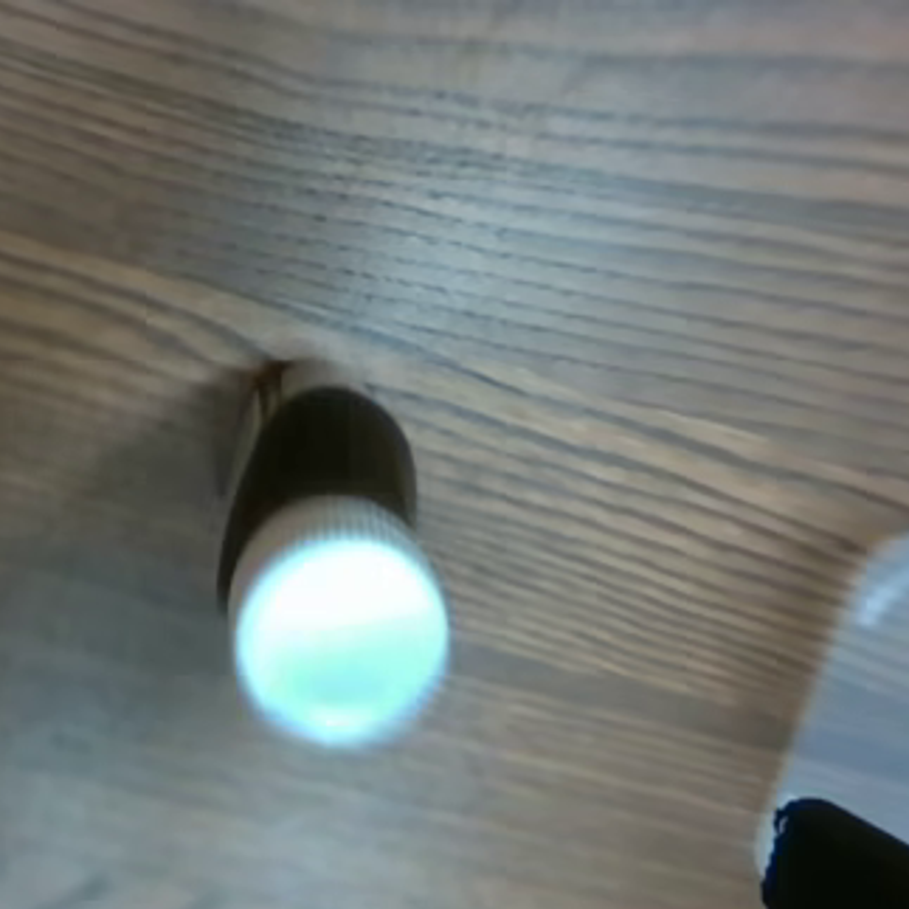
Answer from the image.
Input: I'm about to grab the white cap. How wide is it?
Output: Looks like 2.8 centimetres.
